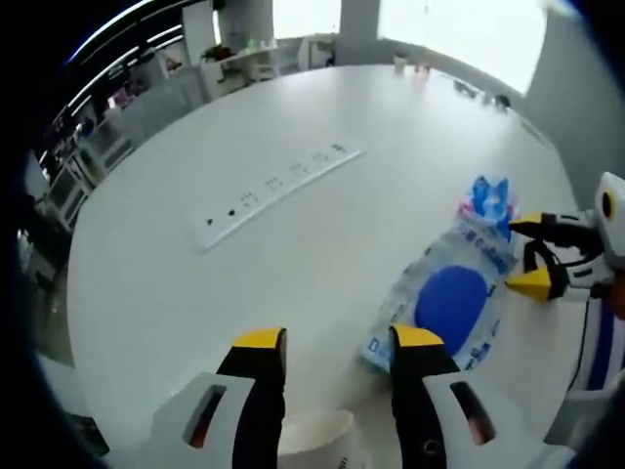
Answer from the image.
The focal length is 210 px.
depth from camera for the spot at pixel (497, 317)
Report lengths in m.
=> 0.179 m
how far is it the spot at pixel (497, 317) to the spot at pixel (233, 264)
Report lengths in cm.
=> 31.9 cm
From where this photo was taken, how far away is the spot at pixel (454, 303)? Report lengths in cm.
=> 18.1 cm
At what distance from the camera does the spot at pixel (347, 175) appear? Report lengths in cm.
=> 28.9 cm
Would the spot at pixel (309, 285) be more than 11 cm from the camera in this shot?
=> yep
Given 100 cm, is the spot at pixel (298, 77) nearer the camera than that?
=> yep
